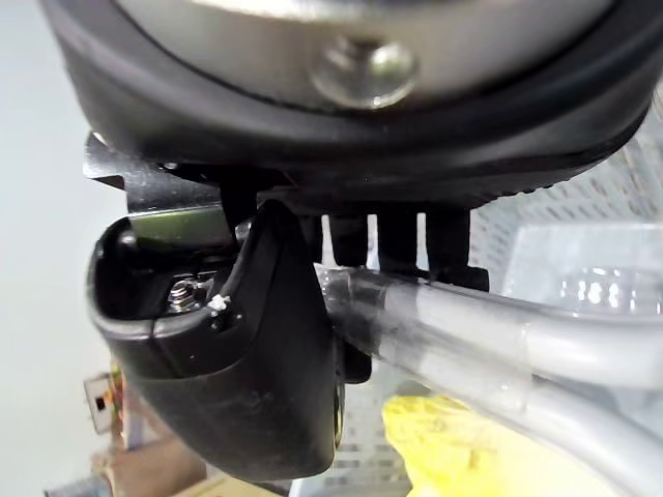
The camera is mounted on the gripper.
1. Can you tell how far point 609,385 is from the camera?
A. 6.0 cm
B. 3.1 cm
A
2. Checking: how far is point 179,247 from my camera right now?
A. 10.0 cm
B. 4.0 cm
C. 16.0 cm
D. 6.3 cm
D
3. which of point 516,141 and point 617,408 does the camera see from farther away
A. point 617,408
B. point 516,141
A
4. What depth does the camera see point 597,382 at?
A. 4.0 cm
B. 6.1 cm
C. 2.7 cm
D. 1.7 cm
B
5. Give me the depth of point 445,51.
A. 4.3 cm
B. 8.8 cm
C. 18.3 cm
A
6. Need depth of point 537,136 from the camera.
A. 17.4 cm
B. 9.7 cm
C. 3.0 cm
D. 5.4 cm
D
